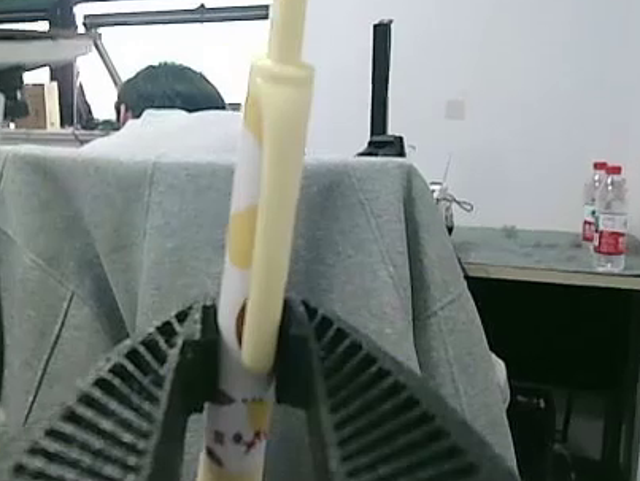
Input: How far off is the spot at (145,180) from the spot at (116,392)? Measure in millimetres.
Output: approx. 557mm
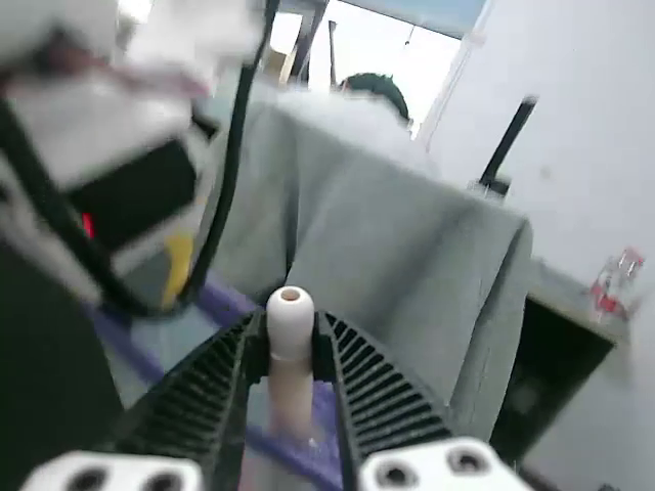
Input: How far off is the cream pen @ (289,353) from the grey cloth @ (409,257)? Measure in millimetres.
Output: approx. 443mm
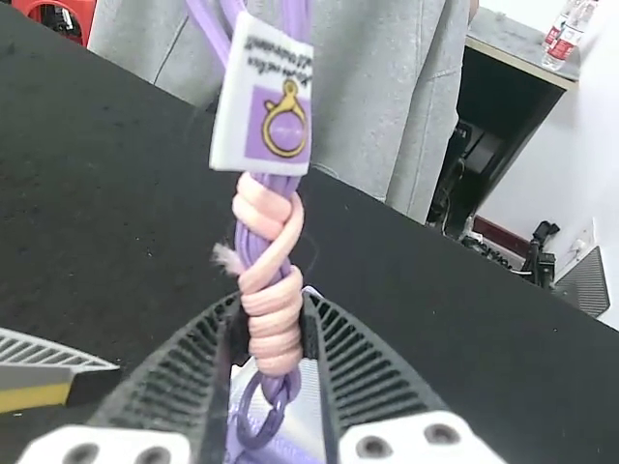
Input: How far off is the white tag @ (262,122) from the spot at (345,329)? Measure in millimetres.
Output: approx. 53mm
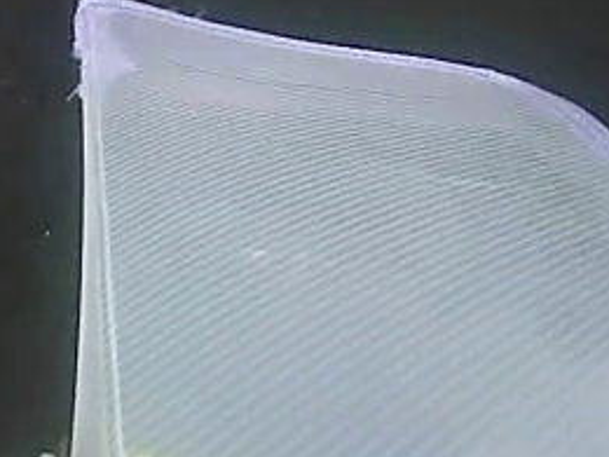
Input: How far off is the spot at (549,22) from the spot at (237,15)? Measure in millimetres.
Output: approx. 108mm
